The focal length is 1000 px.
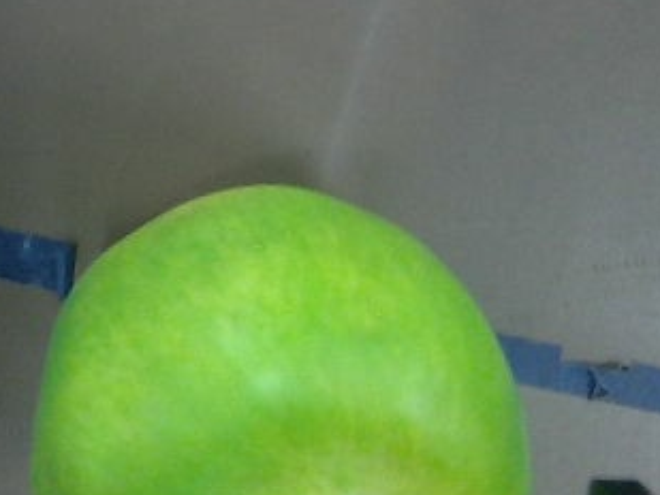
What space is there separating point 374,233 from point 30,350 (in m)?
0.076

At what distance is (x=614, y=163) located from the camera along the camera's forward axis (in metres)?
0.204

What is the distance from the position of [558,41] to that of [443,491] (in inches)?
3.51

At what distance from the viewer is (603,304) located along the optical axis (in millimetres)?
217

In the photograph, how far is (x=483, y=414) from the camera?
6.08 inches

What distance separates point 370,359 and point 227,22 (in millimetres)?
68

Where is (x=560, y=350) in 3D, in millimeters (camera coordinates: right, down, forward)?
(48, 21, 219)

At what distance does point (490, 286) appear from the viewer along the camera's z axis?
21.0cm

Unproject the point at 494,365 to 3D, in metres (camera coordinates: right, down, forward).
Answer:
(0.025, 0.018, 0.162)

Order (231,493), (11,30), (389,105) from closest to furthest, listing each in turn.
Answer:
(231,493)
(11,30)
(389,105)

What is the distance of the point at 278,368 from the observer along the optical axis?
5.56 inches

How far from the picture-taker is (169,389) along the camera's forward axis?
142mm

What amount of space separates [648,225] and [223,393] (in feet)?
0.358

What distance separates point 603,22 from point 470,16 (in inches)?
1.02

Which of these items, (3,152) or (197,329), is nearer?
(197,329)

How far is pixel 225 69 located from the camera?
179mm

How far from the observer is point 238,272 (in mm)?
147

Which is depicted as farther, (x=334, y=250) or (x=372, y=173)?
(x=372, y=173)

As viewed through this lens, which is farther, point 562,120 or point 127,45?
point 562,120

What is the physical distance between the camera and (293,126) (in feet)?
0.612

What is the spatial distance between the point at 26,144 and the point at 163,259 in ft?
0.146

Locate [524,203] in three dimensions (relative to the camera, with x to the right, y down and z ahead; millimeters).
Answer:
(38, -9, 203)

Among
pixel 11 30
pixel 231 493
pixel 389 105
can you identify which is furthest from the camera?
pixel 389 105
